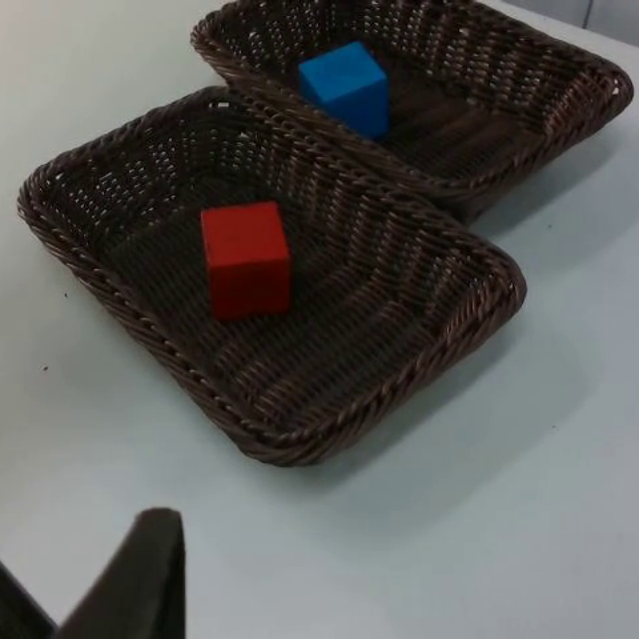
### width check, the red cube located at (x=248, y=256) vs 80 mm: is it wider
no

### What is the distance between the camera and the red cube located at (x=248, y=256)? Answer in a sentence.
It's roughly 482 mm from the lens.

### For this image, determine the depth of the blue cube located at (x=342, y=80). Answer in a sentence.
It's 588 mm away.

